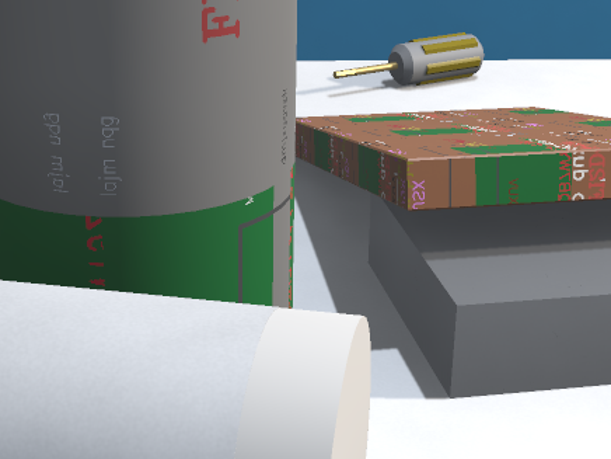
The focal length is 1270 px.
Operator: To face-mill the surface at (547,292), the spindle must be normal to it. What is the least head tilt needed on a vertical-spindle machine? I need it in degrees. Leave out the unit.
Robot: 2
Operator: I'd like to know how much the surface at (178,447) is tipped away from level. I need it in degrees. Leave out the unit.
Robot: 50
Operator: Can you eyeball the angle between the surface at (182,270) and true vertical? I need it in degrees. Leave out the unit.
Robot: 0
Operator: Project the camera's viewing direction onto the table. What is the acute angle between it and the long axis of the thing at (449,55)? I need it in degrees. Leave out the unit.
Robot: 58
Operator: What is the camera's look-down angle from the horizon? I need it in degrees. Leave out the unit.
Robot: 23
